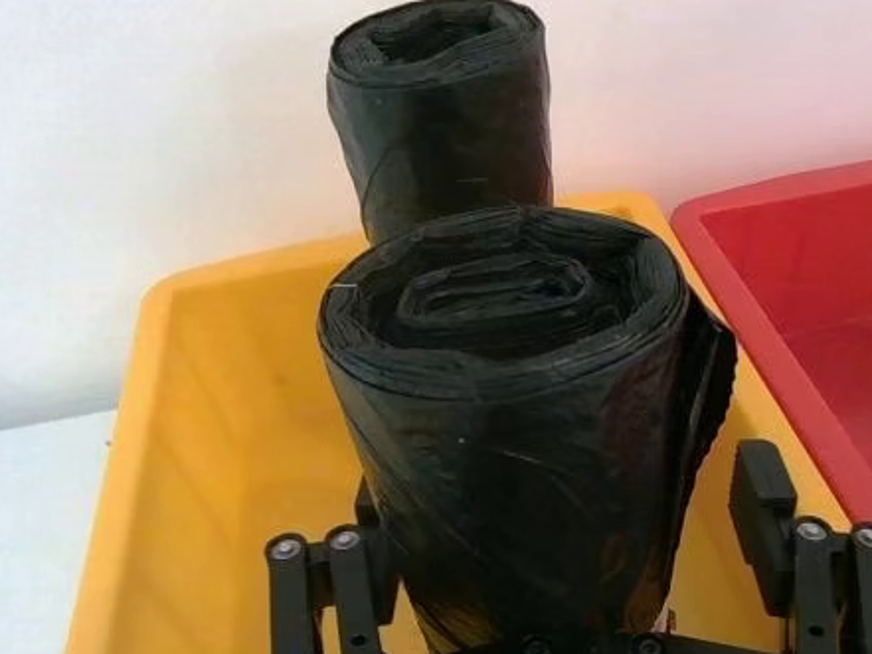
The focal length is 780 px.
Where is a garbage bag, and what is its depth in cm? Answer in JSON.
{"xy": [439, 85], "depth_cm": 15.1}
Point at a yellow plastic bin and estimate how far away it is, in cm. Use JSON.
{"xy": [232, 455], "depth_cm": 29.1}
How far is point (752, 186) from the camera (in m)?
0.30
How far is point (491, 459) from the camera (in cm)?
10.5
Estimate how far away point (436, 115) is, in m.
0.15
